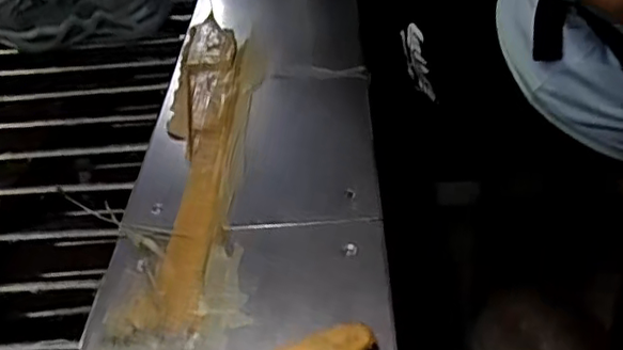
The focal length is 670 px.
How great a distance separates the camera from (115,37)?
93.0cm

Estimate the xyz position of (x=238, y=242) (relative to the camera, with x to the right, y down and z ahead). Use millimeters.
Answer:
(-63, 59, 579)

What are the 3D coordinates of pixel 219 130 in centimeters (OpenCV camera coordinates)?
(-9.8, -4.7, 71.1)

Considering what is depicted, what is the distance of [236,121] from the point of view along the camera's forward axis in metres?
0.726

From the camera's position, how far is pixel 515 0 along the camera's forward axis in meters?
0.695

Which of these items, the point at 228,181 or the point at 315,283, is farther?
the point at 228,181

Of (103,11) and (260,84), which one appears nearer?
(260,84)

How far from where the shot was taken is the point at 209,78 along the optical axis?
79.8cm

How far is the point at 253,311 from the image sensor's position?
519mm

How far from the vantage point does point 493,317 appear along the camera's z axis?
135.0 cm

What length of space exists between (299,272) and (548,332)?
3.167 ft

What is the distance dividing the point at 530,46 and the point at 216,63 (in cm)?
36.5

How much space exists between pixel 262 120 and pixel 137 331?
0.286 meters

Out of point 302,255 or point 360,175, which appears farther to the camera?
point 360,175

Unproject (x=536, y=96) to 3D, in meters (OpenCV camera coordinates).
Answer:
(0.243, -0.085, 0.721)

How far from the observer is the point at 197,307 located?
1.723ft

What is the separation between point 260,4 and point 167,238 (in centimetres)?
85.8

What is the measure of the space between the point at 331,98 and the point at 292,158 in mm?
95

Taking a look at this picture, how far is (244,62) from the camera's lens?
0.820m

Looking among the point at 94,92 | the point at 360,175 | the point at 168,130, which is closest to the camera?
the point at 360,175

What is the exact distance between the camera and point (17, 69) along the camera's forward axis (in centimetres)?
94.0

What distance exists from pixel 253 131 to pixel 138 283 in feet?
0.739

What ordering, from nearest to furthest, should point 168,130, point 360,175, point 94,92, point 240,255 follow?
point 240,255 < point 360,175 < point 168,130 < point 94,92
